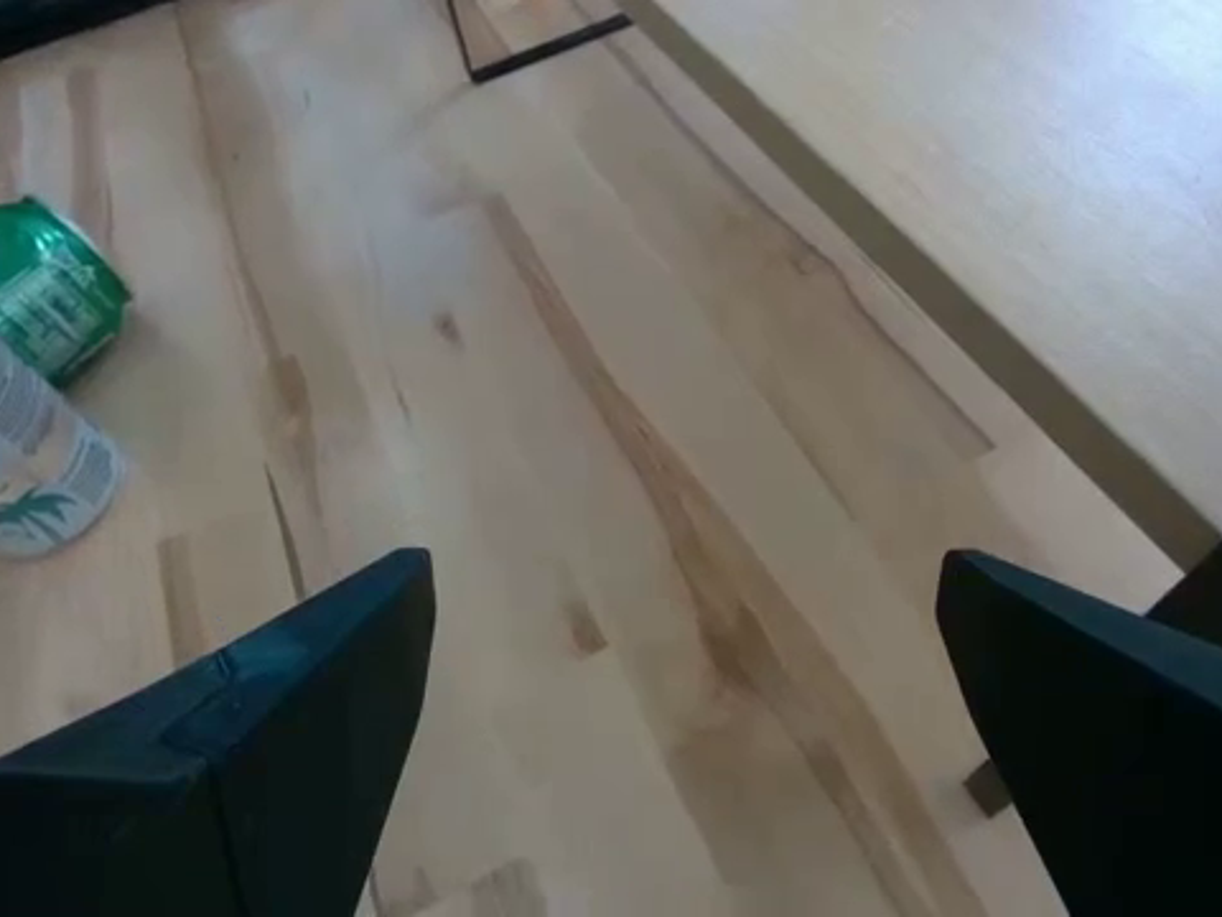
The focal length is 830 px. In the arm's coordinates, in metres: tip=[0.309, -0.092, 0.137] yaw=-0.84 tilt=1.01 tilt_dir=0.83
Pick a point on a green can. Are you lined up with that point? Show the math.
Green can: pixel (19, 268)
Where the gripper would land if lowered straight down: (747, 843)
Offset right in the picture ~ -0.257 m
Offset up in the picture ~ 0.193 m
Picture right, in the arm's axes = (cos(yaw), sin(yaw)) = (cos(-0.84), sin(-0.84)) = (0.667, -0.745)
Picture up, in the arm's axes = (-sin(yaw), cos(yaw)) = (0.745, 0.667)
Move = offset right * picture right + offset up * picture up = -0.257 * (0.667, -0.745) + 0.193 * (0.745, 0.667) = (-0.028, 0.320) m
Target = tip + move = (0.309, -0.092) + (-0.028, 0.320) = (0.281, 0.228) m
Length of the move = sqrt((-0.028)**2 + 0.320**2) = 0.321 m
Lined up (within 0.02 m)? 0.321 >= 0.02, so no
